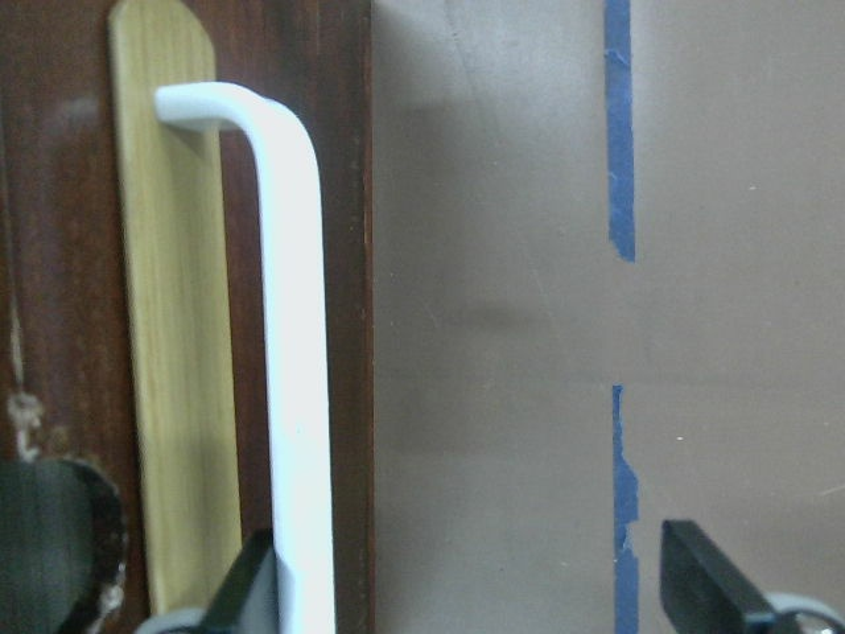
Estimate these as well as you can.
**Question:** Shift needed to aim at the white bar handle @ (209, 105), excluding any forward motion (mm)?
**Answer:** 58mm to the left and 107mm up in the gripper's frame.

